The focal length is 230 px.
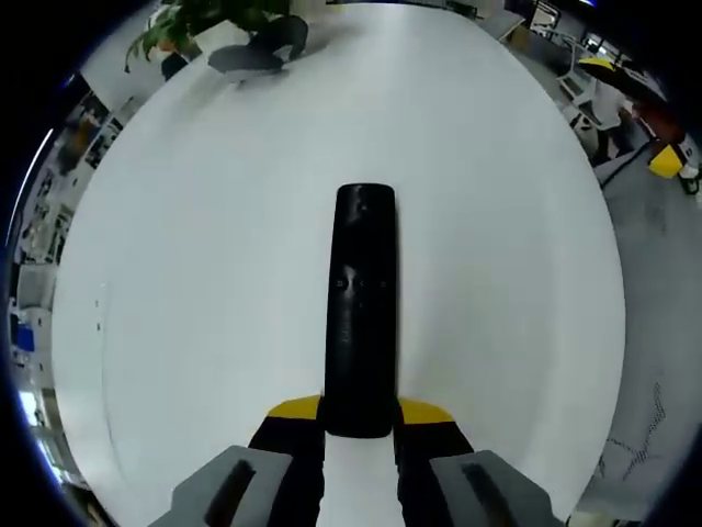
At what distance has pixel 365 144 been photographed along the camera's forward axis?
166 mm

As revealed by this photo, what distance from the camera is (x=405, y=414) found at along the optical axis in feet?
0.281

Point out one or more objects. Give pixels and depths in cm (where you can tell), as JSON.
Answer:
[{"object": "long black remote control", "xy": [361, 302], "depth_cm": 11.7}, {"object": "plant", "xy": [208, 15]}, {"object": "white table", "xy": [219, 275], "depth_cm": 14.5}]

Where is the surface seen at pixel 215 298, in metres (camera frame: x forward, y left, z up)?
(0.142, 0.105, -0.012)

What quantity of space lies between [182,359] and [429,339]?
0.590ft

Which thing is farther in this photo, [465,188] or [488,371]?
[465,188]

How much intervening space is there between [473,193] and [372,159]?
3.20 inches

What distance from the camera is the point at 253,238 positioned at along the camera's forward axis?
0.494ft

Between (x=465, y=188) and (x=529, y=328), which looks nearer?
(x=529, y=328)

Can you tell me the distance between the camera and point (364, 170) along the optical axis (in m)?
0.159

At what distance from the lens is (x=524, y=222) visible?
145 millimetres

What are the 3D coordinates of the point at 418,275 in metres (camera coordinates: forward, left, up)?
(0.139, -0.034, 0.003)

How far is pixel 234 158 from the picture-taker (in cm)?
17.3

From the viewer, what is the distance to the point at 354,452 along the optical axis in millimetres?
115

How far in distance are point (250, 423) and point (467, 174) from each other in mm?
242

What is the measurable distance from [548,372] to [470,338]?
7.7cm

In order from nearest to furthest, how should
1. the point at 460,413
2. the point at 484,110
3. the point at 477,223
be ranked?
the point at 460,413 < the point at 477,223 < the point at 484,110

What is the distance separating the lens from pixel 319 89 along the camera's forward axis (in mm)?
193
